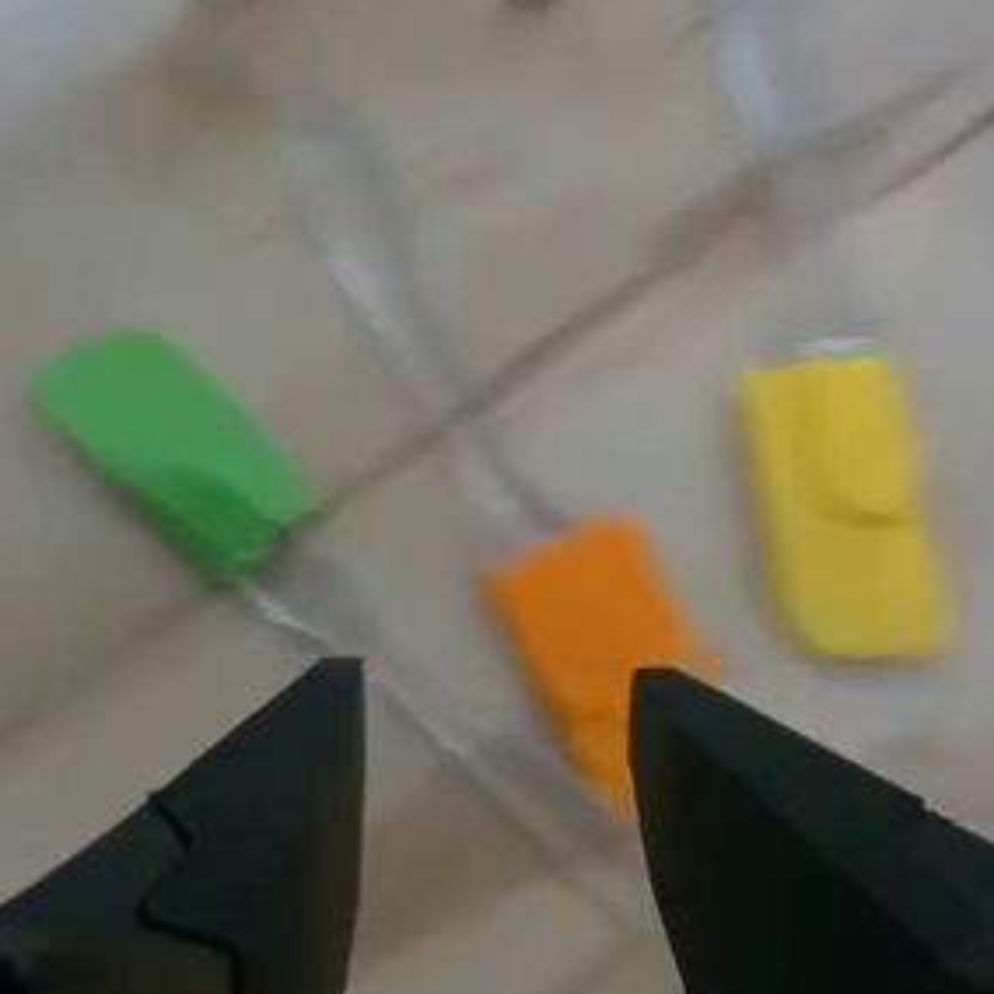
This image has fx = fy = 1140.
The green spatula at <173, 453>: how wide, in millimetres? I'd estimate 32 millimetres.
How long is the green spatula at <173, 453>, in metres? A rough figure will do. That's around 0.07 metres.
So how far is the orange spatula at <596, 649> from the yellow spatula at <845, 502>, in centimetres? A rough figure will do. Around 6 centimetres, point to point.
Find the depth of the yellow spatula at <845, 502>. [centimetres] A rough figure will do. 25 centimetres from the camera.
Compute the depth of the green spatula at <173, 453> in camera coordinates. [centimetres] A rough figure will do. Around 26 centimetres.
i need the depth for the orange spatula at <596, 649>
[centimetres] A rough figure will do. That's 24 centimetres.
